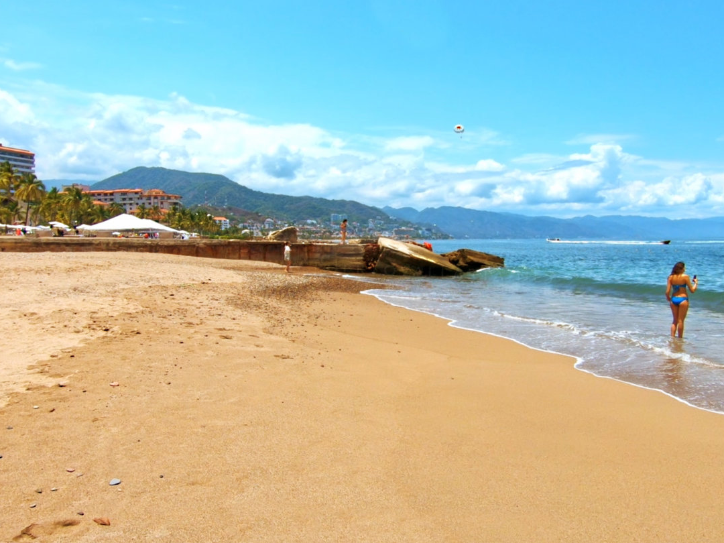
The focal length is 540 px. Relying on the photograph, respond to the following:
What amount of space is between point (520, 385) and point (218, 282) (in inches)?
458

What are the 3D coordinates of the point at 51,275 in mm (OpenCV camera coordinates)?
(-7588, 95, 13873)

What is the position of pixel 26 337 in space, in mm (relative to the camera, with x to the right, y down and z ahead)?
(-4011, 796, 6812)

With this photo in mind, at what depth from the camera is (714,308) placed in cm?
1536

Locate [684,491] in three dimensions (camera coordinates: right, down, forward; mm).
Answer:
(2272, 1552, 3638)

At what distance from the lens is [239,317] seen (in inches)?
396

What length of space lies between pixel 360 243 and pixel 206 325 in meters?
27.6

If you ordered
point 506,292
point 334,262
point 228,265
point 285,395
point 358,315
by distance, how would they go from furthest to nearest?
point 334,262 > point 228,265 > point 506,292 > point 358,315 > point 285,395

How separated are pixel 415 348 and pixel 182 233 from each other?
44.6 m

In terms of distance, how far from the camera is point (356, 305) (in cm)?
1444

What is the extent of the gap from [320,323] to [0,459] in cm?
721

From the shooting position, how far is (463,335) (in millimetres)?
10394

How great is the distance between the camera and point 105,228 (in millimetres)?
39508

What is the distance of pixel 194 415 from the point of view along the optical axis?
473cm

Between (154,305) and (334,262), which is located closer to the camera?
(154,305)

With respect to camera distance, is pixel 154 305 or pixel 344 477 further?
pixel 154 305

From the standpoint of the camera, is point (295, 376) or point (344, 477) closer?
point (344, 477)

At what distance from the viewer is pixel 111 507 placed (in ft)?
10.5

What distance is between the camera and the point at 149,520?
3.12 m

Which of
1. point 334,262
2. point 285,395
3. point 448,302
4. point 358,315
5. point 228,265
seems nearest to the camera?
point 285,395

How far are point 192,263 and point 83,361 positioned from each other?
60.2 feet

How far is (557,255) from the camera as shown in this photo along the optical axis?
233 feet

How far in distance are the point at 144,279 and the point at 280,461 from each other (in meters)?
12.1
